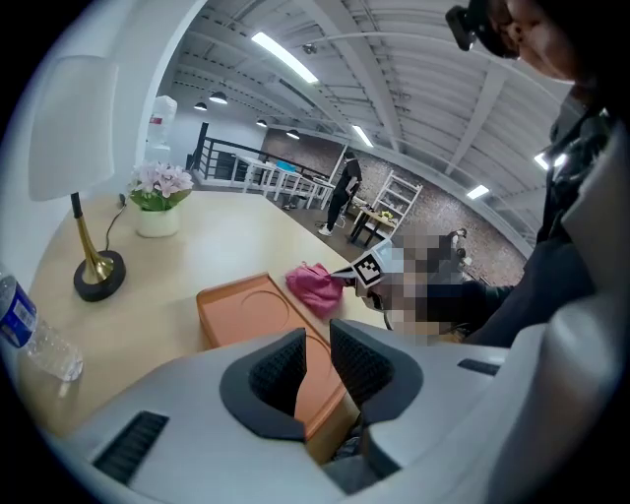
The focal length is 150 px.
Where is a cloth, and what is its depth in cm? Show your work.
Pixel: (313, 286)
Edge pixels: (300, 301), (328, 273)
Size in pixels = sqrt((328 - 300)^2 + (301 - 273)^2) = 40 px
True size: about 10.3 cm
Depth = focal length * true size / size in pixels = 150 * 10.3 / 40 = 38.6 cm
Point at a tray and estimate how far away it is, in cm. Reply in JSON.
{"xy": [246, 309], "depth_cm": 21.8}
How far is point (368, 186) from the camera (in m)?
4.785
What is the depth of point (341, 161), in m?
4.904
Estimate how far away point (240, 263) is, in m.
0.388
